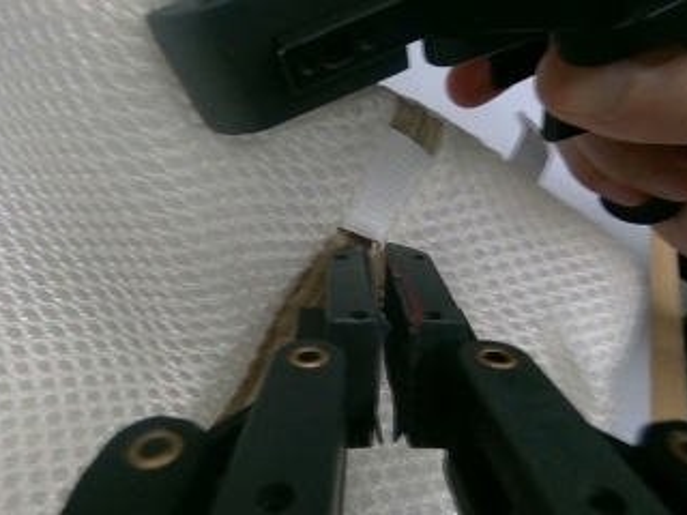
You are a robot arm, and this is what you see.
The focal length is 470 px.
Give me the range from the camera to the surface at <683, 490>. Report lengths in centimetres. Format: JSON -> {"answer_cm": 5.2}
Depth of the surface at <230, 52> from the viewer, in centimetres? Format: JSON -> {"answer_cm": 9.9}
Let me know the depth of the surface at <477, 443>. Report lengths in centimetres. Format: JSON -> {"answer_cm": 6.5}
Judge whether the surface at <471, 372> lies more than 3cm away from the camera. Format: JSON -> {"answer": true}
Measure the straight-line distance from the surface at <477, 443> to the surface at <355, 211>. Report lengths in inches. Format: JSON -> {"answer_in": 4.0}
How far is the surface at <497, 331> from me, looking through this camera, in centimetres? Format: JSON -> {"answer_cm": 14.8}
